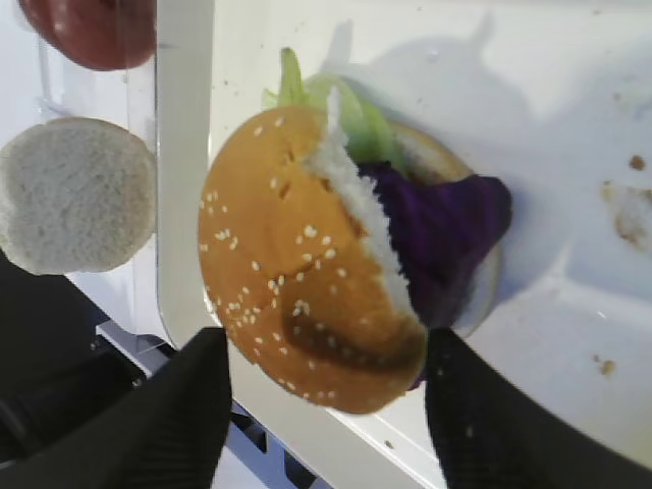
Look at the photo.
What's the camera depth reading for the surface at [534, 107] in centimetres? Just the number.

14.7

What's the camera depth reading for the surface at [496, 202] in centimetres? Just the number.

14.5

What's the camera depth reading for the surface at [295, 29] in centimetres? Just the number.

19.9

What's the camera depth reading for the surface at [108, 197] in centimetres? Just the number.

27.0

